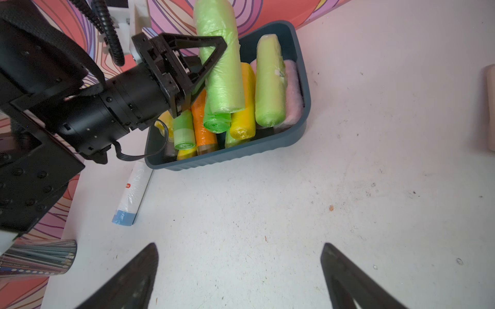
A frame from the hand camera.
**Question:** Is the roll seen at column 219, row 67 within 4.8 centimetres of the gripper's line of approach?
**Answer:** No

**Question:** Before approaching the dark teal storage box seen at column 302, row 120, how far must I move horizontally and vertically to be lined up? Measure in centimeters. Round it. Spell it out.
**Answer:** Right: nine centimetres, up: two centimetres

**Question:** how far forward must the claw go to be level with the roll seen at column 219, row 67
Measure in centimeters. Round it. Spell it out.
**Answer:** Twenty centimetres

**Question:** Determine if the end effector, advanced 8.2 centimetres along its pointing direction, would still be short of the dark teal storage box seen at column 302, row 120.
**Answer:** Yes

